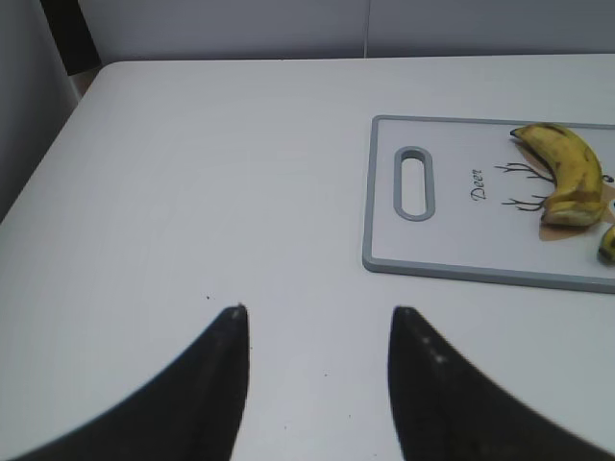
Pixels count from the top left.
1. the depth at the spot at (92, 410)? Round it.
36 centimeters
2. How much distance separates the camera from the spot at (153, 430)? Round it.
7 centimeters
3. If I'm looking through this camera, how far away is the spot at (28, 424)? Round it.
35 centimeters
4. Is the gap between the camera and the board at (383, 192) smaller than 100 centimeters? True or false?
true
